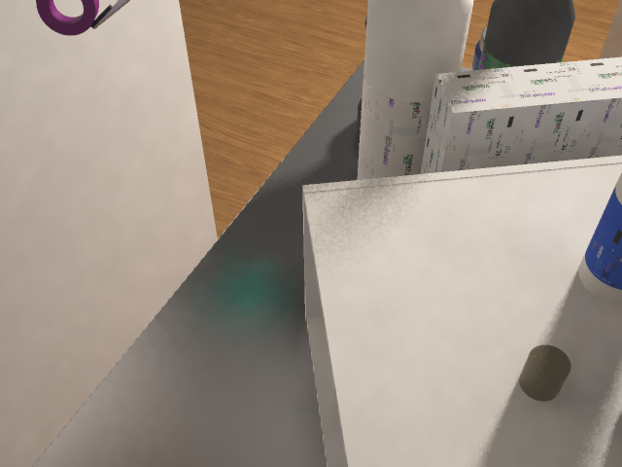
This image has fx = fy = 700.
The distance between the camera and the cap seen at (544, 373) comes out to 40.2 centimeters.
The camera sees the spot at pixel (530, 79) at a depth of 59.1 centimeters.
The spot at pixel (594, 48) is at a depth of 250.3 centimeters.
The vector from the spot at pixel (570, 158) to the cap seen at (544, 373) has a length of 27.5 centimeters.
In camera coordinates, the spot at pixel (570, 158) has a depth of 61.8 centimeters.
